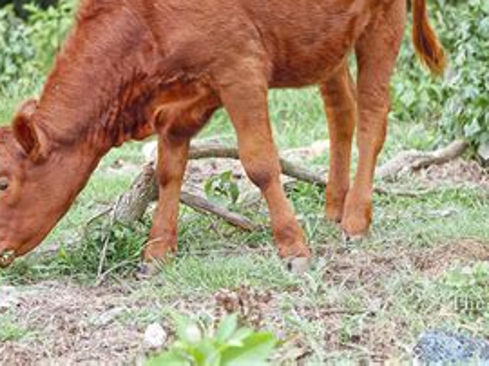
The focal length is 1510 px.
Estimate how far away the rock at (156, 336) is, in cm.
578.5
